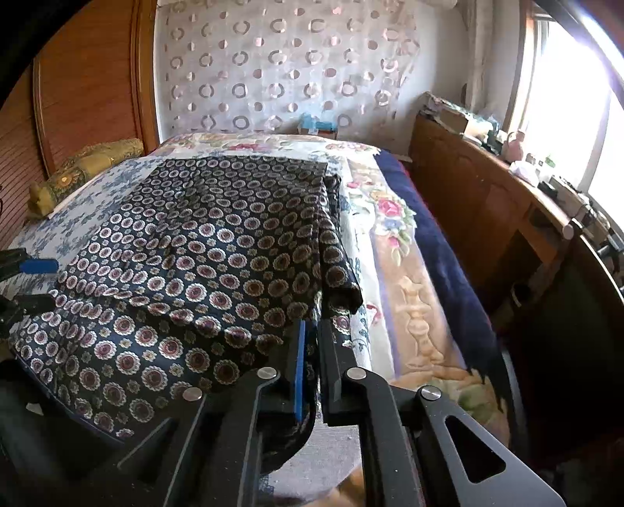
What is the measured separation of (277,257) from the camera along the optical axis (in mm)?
196

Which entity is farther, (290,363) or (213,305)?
(213,305)

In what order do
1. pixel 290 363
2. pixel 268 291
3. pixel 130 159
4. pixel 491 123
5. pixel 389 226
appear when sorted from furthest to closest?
pixel 491 123
pixel 389 226
pixel 130 159
pixel 268 291
pixel 290 363

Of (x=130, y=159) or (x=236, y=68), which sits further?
(x=236, y=68)

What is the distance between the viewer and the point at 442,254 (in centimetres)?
67.2

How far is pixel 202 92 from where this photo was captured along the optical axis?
5.004 feet

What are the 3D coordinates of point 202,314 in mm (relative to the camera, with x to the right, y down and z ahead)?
(-75, 33, 154)

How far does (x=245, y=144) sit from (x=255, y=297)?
1.258 metres

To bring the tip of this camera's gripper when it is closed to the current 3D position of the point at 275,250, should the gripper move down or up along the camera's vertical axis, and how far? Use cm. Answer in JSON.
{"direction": "up", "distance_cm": 5.0}

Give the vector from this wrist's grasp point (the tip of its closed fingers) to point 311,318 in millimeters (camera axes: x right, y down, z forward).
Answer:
(-1, -4, 19)

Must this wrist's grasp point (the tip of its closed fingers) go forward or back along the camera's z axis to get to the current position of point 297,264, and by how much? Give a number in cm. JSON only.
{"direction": "forward", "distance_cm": 5.4}

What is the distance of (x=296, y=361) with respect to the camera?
8.8 centimetres

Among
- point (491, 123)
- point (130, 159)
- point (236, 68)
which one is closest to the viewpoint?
point (130, 159)

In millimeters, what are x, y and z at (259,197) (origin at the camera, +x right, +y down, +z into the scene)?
(-55, -74, 249)

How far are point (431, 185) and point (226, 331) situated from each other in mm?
1782

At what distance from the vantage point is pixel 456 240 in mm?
1281

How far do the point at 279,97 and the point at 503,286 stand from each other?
6.816 feet

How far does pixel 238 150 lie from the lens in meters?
1.114

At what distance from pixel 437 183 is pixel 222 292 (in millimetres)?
1716

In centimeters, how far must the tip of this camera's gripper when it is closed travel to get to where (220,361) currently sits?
6.4

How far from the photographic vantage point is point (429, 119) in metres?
1.477

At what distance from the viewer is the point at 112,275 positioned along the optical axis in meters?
0.169

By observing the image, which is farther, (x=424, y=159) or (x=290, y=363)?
(x=424, y=159)

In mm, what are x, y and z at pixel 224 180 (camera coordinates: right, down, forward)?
(-107, -106, 273)

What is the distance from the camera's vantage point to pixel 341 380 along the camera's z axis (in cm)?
7.7

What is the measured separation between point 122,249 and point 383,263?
580mm
